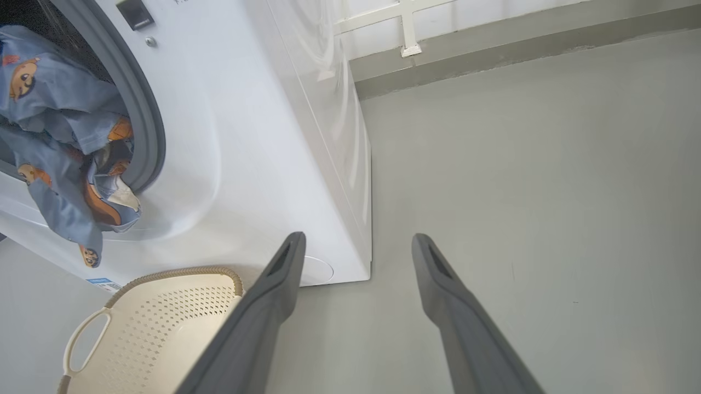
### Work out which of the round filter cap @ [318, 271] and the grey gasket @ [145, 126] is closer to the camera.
That would be the grey gasket.

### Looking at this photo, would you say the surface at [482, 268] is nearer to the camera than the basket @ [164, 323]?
Yes

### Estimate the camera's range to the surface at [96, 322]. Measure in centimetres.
It's roughly 43.4 cm from the lens.

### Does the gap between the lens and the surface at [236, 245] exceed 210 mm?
Yes

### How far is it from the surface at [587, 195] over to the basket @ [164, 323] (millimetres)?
approx 846 mm

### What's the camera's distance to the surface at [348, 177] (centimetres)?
Depth: 41.3 cm.

